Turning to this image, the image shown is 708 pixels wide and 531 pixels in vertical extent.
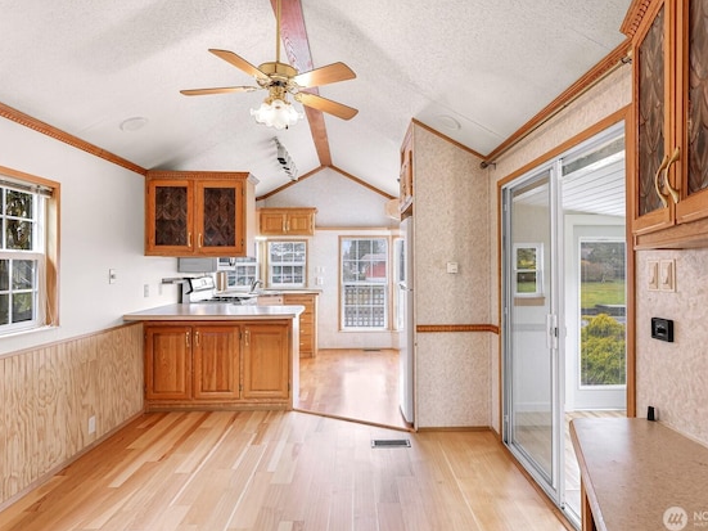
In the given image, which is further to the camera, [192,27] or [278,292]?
[278,292]

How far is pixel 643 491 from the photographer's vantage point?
1.08 m

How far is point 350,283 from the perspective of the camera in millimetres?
7748

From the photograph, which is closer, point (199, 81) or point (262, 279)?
point (199, 81)

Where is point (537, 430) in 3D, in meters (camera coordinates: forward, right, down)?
(2.91, 1.22, 1.09)

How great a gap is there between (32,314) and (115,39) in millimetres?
1891

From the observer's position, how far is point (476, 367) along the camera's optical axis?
3747 millimetres

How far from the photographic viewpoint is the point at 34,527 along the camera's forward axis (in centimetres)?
248

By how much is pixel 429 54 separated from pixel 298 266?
215 inches

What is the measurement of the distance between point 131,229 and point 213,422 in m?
1.98

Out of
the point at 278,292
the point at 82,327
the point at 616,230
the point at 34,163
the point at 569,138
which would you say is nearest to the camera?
the point at 569,138

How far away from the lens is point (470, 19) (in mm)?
2180

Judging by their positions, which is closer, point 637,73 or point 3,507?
point 637,73

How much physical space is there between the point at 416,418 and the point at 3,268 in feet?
10.2

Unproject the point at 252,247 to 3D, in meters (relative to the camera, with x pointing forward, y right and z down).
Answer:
(5.11, -1.15, -0.21)

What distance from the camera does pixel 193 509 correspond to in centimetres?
263

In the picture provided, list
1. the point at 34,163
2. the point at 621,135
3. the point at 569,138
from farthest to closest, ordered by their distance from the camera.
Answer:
the point at 34,163 → the point at 569,138 → the point at 621,135

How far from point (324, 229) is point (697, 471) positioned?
22.4 feet

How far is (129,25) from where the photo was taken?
2439 millimetres

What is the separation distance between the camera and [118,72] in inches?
111

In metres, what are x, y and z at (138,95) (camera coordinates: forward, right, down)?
(3.18, -1.51, -1.19)

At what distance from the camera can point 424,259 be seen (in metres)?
3.75

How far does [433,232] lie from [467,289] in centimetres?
57
